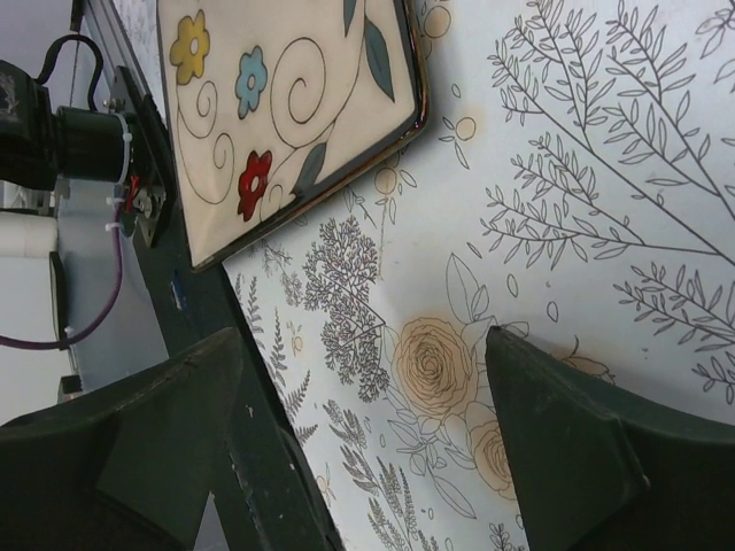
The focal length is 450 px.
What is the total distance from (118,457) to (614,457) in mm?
81

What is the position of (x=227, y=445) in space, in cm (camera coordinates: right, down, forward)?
(-9.8, 11.6, 31.4)

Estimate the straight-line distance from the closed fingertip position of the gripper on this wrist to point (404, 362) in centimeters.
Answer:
4.2

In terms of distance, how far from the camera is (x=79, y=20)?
58.9 centimetres

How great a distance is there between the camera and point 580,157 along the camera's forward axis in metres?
0.129

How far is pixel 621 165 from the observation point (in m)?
0.122

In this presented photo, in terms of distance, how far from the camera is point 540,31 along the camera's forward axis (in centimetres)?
13.6

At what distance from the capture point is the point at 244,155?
0.836ft

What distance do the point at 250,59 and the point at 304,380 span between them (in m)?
0.177

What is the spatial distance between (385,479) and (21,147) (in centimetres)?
36.2

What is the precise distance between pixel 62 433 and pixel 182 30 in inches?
12.60

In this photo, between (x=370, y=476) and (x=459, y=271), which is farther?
(x=370, y=476)

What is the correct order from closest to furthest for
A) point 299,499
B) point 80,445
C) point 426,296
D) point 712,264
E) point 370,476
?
1. point 80,445
2. point 712,264
3. point 426,296
4. point 370,476
5. point 299,499

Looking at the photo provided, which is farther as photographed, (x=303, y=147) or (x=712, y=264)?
(x=303, y=147)

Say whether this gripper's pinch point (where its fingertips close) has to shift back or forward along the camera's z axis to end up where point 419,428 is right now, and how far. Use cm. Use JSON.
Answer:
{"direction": "forward", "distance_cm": 3.1}

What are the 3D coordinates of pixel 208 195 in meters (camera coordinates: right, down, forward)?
(-0.102, -0.054, 0.288)

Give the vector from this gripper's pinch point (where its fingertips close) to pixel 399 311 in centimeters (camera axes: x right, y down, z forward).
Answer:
(1.4, -0.6, 3.6)

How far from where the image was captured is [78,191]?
652mm

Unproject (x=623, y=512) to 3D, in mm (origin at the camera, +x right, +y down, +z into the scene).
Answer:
(39, 36, 69)

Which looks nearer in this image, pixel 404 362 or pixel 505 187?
pixel 505 187

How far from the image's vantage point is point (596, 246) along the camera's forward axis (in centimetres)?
12.7

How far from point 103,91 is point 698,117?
59.0cm

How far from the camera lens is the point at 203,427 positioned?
0.113m

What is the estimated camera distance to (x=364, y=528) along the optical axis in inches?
8.20

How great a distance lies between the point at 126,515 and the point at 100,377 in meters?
0.619

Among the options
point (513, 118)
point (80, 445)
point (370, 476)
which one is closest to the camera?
point (80, 445)

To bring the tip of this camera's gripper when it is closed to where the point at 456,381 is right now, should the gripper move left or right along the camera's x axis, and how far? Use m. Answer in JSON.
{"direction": "right", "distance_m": 0.034}
